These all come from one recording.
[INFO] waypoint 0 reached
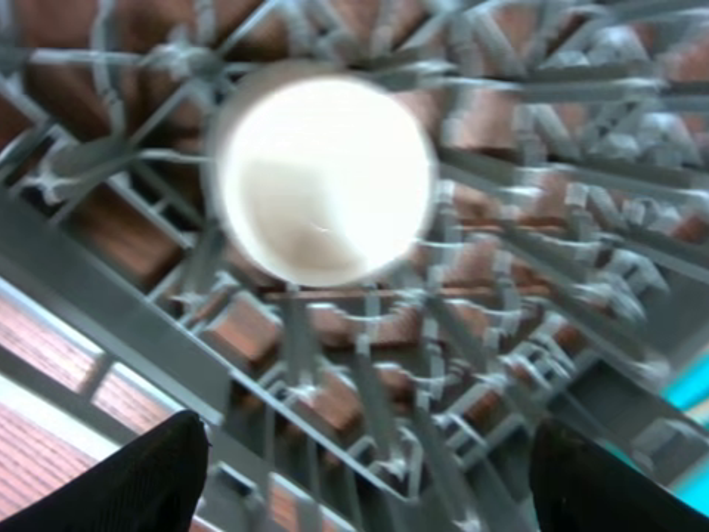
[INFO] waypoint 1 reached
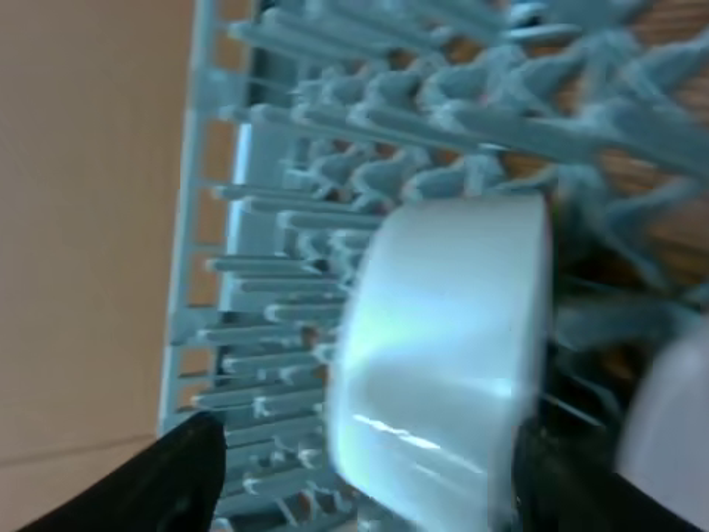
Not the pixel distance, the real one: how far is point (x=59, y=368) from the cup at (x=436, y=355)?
18.3 inches
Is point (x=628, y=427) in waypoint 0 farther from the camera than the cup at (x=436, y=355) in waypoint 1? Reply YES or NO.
YES
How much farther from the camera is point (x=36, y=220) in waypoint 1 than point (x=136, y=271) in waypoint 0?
7.6 inches
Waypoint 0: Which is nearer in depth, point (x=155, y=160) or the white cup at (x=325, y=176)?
The white cup at (x=325, y=176)
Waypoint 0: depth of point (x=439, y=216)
9.5 inches
